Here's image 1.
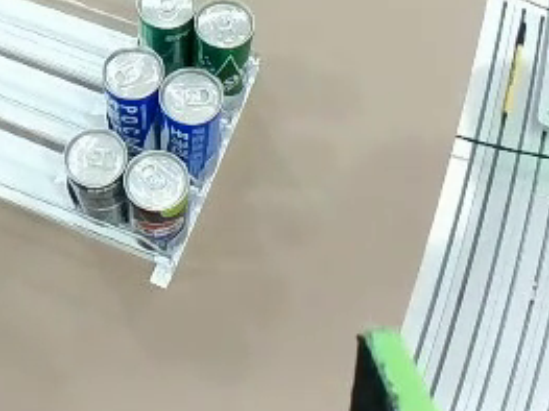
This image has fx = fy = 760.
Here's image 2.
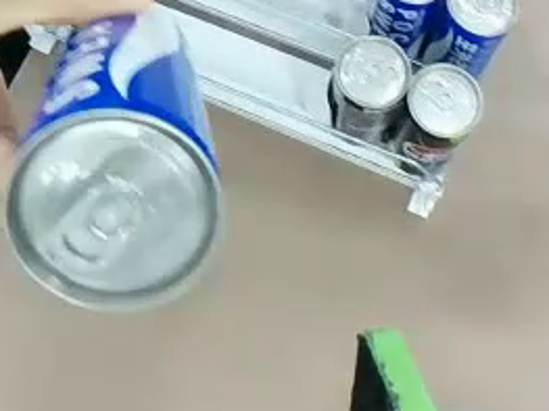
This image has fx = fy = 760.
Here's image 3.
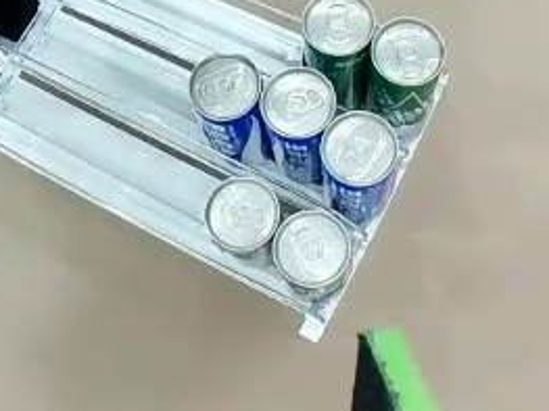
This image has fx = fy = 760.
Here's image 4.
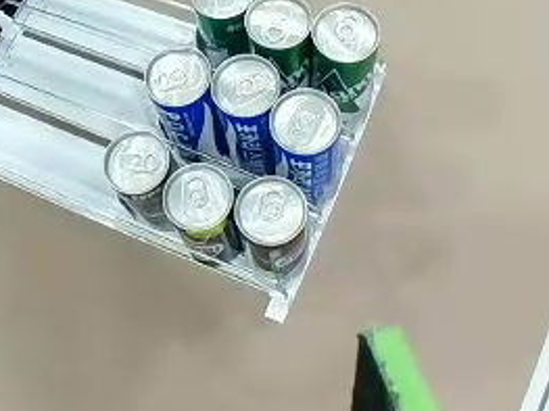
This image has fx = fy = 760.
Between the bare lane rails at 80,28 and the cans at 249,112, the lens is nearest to the cans.
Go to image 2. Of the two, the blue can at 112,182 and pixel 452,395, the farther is pixel 452,395.
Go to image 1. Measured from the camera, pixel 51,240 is 68.2cm away.
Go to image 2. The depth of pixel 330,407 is 58.9cm.
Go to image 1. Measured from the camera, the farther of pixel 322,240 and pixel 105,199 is pixel 322,240.
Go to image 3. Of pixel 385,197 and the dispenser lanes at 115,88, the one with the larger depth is the dispenser lanes at 115,88.
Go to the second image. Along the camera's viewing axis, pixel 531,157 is 62.3cm out.
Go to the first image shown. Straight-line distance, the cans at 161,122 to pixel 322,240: 19.8cm.
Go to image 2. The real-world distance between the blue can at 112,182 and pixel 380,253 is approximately 44.0cm.
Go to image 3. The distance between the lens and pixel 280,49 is 65.8cm.
